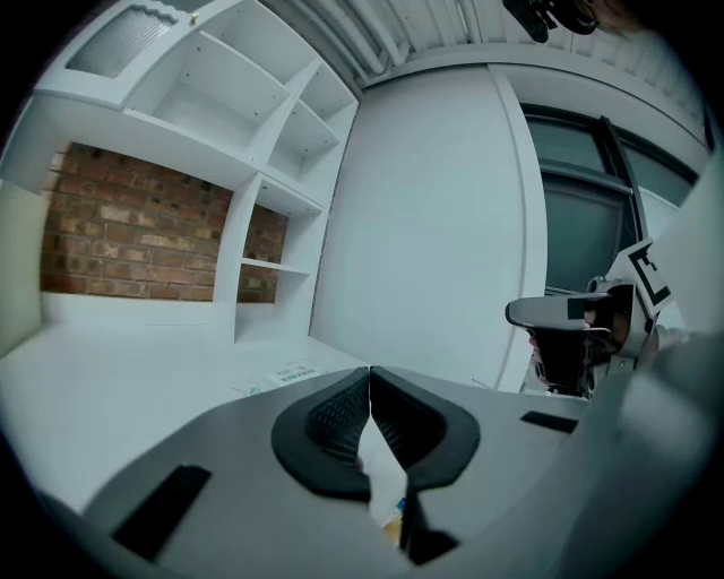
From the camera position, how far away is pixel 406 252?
2.585 ft

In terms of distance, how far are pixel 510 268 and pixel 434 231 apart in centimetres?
36.0

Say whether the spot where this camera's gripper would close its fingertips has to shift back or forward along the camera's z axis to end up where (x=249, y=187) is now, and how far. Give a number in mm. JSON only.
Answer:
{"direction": "forward", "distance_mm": 291}

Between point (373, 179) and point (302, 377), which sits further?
point (373, 179)

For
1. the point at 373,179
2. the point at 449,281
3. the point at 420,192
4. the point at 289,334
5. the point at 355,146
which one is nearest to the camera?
the point at 289,334

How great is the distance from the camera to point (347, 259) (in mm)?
952

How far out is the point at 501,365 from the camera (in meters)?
0.55

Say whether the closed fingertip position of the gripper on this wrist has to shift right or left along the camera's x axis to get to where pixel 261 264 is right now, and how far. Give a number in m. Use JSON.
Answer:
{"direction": "left", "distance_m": 0.304}

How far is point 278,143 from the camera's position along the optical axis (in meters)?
0.58

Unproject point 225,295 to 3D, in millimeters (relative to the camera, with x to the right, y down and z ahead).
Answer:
(-395, 23, 411)

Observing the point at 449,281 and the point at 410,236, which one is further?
the point at 410,236

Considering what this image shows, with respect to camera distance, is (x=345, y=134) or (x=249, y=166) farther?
(x=345, y=134)

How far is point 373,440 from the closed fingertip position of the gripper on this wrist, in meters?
0.35

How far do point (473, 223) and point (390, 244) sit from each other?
15.49 inches

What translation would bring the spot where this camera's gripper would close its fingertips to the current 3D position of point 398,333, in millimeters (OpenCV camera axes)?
(155, 161, 672)

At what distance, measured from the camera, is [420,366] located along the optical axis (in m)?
0.72

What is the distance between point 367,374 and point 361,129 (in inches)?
58.93

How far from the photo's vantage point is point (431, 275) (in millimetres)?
724

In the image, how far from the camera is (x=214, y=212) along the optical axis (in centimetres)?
50.0

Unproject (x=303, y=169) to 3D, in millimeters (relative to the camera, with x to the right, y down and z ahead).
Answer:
(-289, -570, 700)

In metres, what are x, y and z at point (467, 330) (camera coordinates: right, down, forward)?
(0.428, 0.179, 0.634)

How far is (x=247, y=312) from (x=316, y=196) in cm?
53.6

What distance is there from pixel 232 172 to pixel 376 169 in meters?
0.79

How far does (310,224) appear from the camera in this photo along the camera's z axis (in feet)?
2.10

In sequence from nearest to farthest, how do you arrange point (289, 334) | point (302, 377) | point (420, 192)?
point (302, 377) < point (289, 334) < point (420, 192)

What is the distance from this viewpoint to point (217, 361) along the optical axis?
0.32m

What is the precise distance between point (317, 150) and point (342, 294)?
746 millimetres
